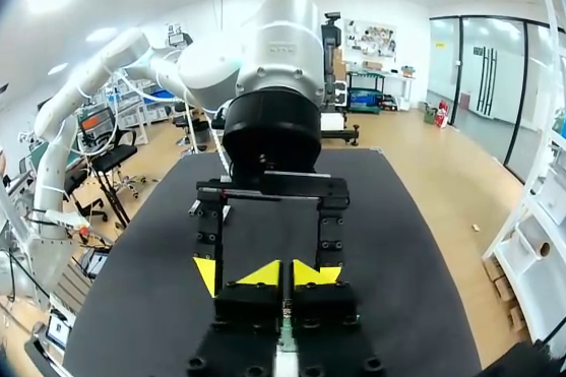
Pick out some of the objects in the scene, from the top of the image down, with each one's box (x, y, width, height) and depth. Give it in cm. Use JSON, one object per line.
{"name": "cardboard box", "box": [333, 48, 14, 33], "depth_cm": 290.3}
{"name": "white storage bin", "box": [398, 98, 13, 13], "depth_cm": 362.5}

